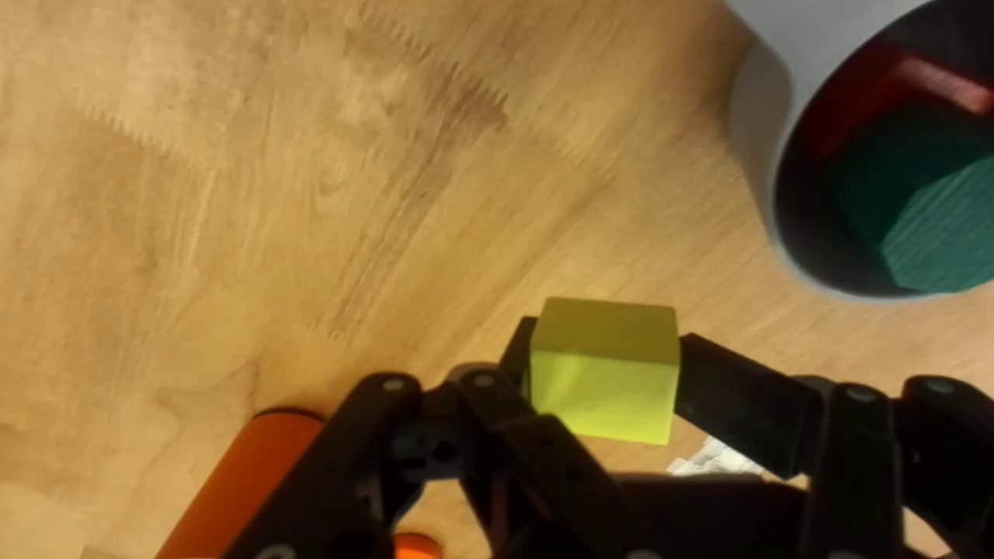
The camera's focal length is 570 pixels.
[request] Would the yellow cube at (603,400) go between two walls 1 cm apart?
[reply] nope
